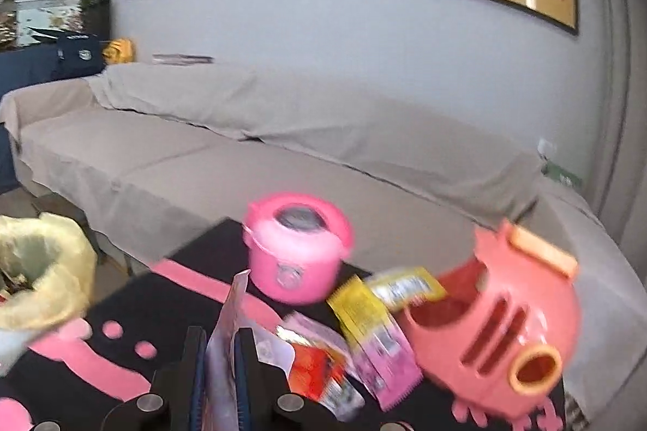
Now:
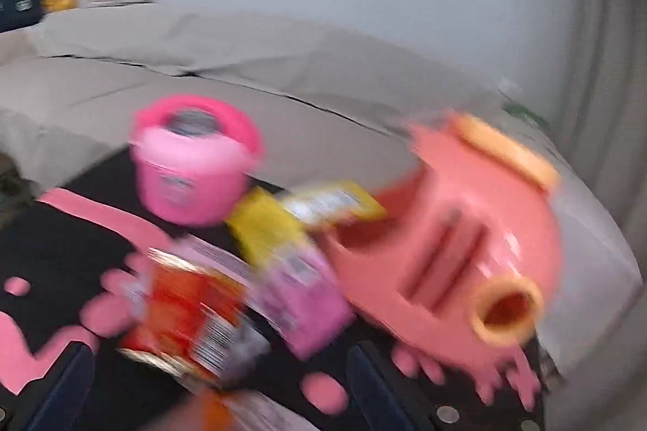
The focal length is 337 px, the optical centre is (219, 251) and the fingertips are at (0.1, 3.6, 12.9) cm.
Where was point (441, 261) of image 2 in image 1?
[490, 336]
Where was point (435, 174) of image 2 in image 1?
[488, 270]
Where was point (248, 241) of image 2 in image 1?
[344, 318]
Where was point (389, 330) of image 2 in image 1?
[450, 388]
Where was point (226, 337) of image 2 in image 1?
[338, 397]
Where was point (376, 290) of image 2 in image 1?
[441, 358]
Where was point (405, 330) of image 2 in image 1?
[461, 388]
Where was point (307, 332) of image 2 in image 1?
[391, 392]
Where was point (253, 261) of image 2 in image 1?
[349, 336]
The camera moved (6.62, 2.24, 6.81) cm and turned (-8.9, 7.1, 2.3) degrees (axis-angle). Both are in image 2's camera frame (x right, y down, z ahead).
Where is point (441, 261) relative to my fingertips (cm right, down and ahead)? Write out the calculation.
Same point in image 1: (490, 336)
Lens distortion: too large to triangulate
Depth ≈ 18.2 cm
Right of the camera ≈ 14.3 cm
Down from the camera ≈ 0.7 cm
Offset = (right, down, depth) - fingertips = (14.3, 0.7, 18.2) - (0.1, 3.6, 12.9) = (14.2, -2.9, 5.3) cm
Between the fingers? no
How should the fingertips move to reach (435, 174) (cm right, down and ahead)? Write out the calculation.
Same point in image 1: (488, 270)
Lens distortion: too large to triangulate
Depth ≈ 17.7 cm
Right of the camera ≈ 13.7 cm
Down from the camera ≈ -4.9 cm
Offset = (right, down, depth) - fingertips = (13.7, -4.9, 17.7) - (0.1, 3.6, 12.9) = (13.6, -8.5, 4.8) cm
Between the fingers? no
